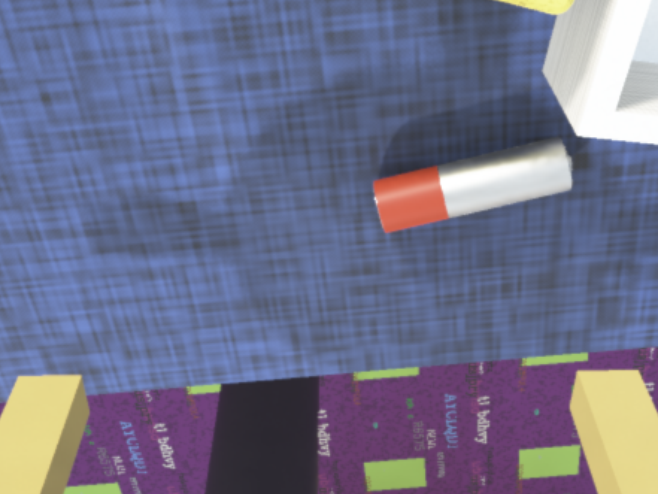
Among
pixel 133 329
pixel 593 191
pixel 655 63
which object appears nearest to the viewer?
pixel 655 63

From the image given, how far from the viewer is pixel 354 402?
1.468 metres

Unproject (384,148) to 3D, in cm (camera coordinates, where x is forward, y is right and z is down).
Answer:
(22.5, 1.5, -2.6)

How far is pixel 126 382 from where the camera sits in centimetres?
27.2

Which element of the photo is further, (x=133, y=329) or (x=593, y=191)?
(x=133, y=329)

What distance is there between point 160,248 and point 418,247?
74mm

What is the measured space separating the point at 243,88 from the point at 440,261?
0.250 feet

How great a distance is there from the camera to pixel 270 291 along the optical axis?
0.252 m

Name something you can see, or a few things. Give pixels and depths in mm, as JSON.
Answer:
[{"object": "battery", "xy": [473, 184], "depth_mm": 216}]

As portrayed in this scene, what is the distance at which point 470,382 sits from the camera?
1443 mm

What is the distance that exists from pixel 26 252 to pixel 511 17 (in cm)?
14.8

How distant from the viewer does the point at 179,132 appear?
22.2 centimetres

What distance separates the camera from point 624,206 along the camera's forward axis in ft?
0.772

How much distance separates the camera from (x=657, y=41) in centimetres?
20.5

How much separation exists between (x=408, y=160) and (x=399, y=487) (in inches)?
57.09

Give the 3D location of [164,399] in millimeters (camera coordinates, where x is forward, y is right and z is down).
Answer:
(1461, -281, 261)

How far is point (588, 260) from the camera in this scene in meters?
0.246
